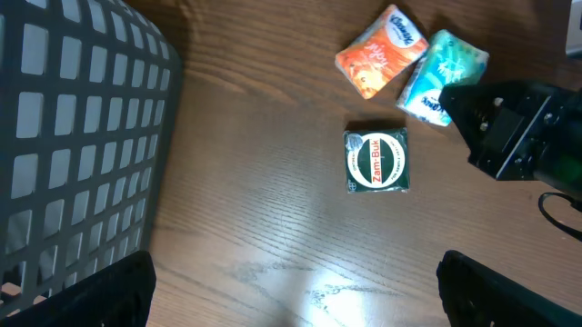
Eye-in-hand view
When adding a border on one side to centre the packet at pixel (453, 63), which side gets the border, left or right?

right

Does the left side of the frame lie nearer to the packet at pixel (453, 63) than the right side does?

no

